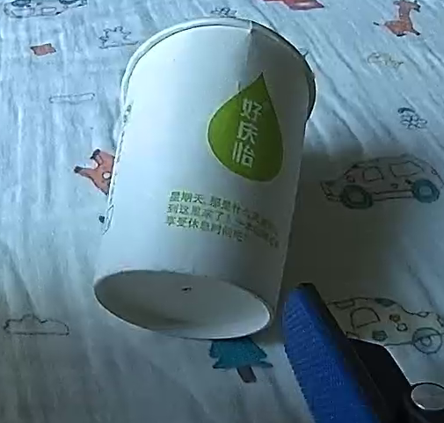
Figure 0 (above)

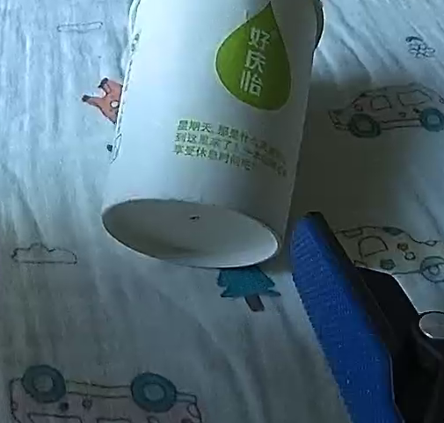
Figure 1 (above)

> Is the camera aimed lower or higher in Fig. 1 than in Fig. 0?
lower
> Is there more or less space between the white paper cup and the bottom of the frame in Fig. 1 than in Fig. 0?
more
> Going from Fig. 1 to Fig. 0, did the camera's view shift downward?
no
